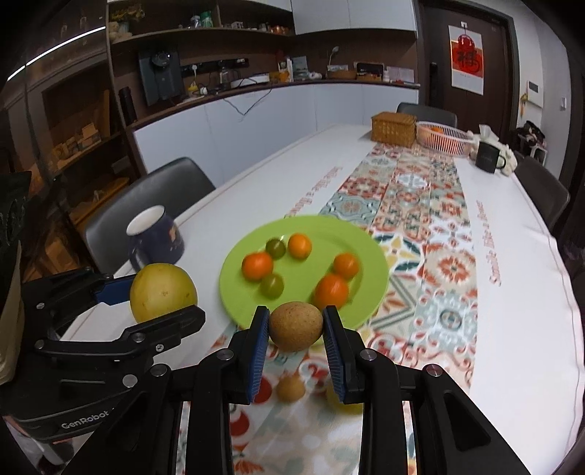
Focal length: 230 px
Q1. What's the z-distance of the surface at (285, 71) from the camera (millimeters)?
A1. It's 1325 millimeters away.

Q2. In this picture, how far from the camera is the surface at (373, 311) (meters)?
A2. The surface at (373, 311) sits about 0.225 meters away.

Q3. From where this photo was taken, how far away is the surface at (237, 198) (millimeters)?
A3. Its depth is about 495 millimeters.

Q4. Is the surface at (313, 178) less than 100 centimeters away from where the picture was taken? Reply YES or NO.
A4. YES

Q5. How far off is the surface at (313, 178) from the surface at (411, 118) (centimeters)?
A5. Close to 57.3 centimeters.

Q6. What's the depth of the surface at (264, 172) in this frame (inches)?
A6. Close to 23.1 inches.

